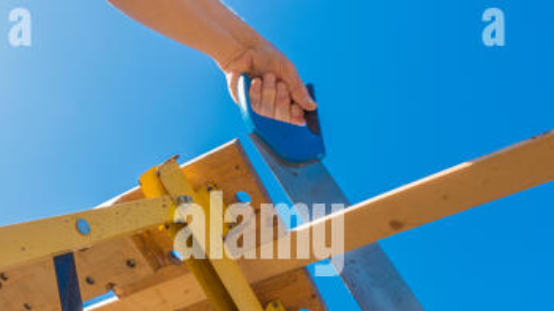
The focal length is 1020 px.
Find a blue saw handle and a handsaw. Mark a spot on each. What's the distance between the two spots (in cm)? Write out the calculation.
Blue saw handle: at (283, 133), depth ≈ 118.7 cm
Handsaw: at (355, 264), depth ≈ 128.8 cm
Difference in the image plane ≈ 18.0 cm
Depth difference = 128.8 - 118.7 = 10.1 cm
Straight-line distance = √(difference in the image plane² + depth difference²) = √(18.0² + 10.1²) = 20.6 cm
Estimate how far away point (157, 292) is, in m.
1.334
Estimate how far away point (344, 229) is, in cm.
119.4
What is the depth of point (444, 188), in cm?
114.9
